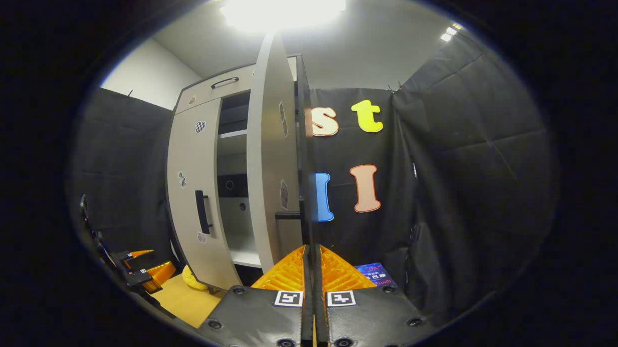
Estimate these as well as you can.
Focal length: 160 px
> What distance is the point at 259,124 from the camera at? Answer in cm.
14 centimetres
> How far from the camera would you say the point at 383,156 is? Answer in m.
0.90 metres
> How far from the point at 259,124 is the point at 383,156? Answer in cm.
92 centimetres
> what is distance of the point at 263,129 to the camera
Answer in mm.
147 millimetres
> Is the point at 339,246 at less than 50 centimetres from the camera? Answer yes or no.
No
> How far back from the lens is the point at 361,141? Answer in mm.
930 millimetres
